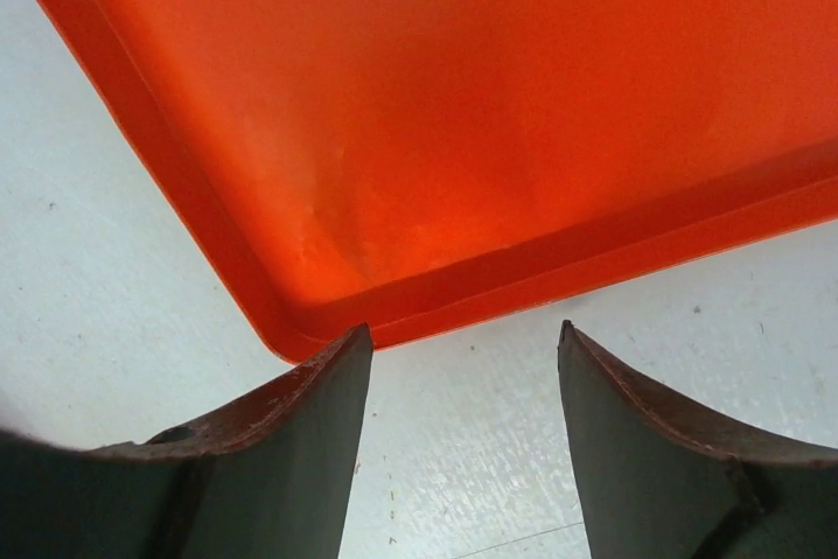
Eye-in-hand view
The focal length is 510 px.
distance left right from fingers to the orange tray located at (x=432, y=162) (inches)? 0.3 left
Along the approach direction, how far is the orange tray past the fingertips (inches)? Number only. 1.5
